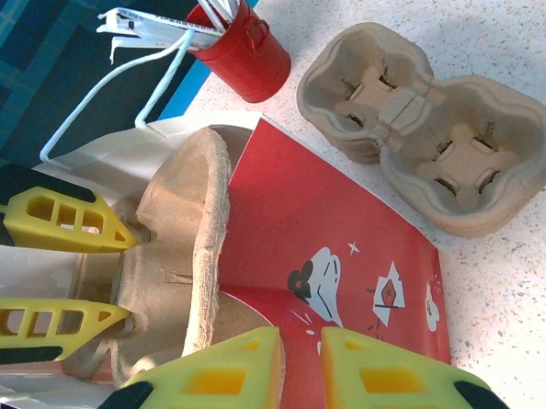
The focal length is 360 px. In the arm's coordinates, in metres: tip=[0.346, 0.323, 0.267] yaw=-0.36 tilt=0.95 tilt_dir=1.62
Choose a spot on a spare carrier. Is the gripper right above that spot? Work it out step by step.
Spare carrier: at (432, 152)
Where the gripper would land: (445, 351)
Offset right in the image ≈ 0.018 m (measured parallel to the ground, though from here the point appears left of the landing spot)
Offset up in the image ≈ 0.155 m
Image right, in the arm's axes = (cos(yaw), sin(yaw)) = (cos(-0.36), sin(-0.36)) = (0.936, -0.352)
Image up, in the arm's axes = (-sin(yaw), cos(yaw)) = (0.352, 0.936)
Move = offset right × image right + offset up × image up = 0.018 × (0.936, -0.352) + 0.155 × (0.352, 0.936) = (0.071, 0.139) m
New position = tip + move = (0.346, 0.323) + (0.071, 0.139) = (0.417, 0.462) m
Distance to move = √(0.071² + 0.139²) = 0.156 m
Lined up (within 0.02 m)? 0.156 ≥ 0.02, so no
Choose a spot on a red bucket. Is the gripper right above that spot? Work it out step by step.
Red bucket: at (240, 51)
Where the gripper would land: (445, 351)
Offset right in the image ≈ -0.169 m
Offset up in the image ≈ 0.334 m
Image right, in the arm's axes = (cos(yaw), sin(yaw)) = (cos(-0.36), sin(-0.36)) = (0.936, -0.352)
Image up, in the arm's axes = (-sin(yaw), cos(yaw)) = (0.352, 0.936)
Move = offset right × image right + offset up × image up = -0.169 × (0.936, -0.352) + 0.334 × (0.352, 0.936) = (-0.041, 0.372) m
New position = tip + move = (0.346, 0.323) + (-0.041, 0.372) = (0.305, 0.695) m
Distance to move = √((-0.041)² + 0.372²) = 0.374 m
Lined up (within 0.02 m)? 0.374 ≥ 0.02, so no
